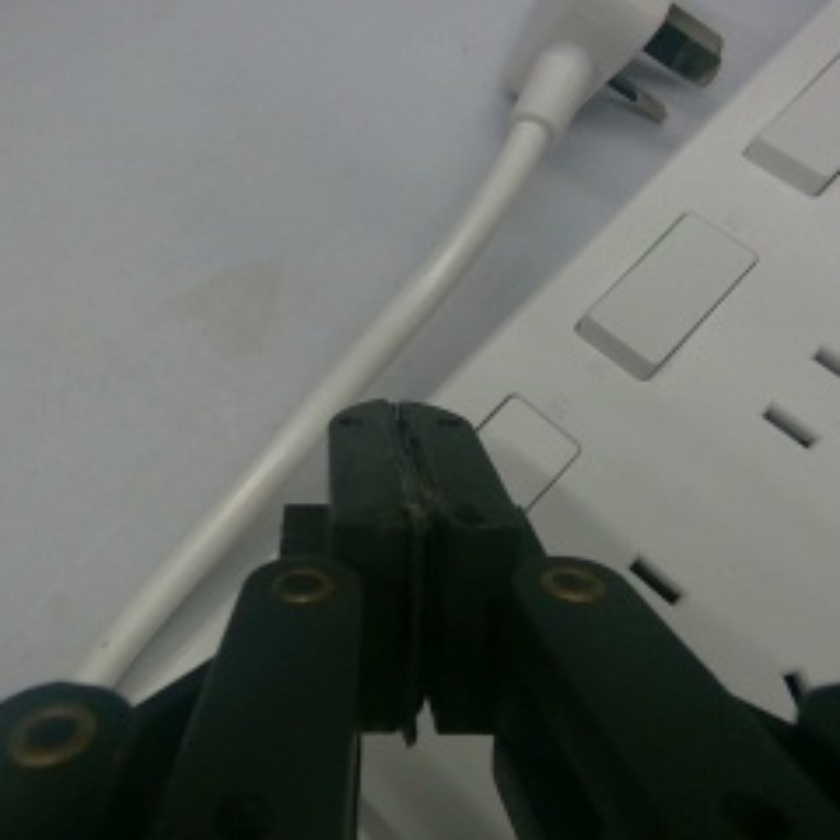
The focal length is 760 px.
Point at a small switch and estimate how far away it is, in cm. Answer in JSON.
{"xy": [530, 449], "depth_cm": 11.6}
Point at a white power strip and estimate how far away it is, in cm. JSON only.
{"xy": [813, 400], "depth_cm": 11.3}
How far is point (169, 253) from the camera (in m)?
0.17
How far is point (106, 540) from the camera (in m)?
0.15
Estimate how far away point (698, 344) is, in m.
0.12
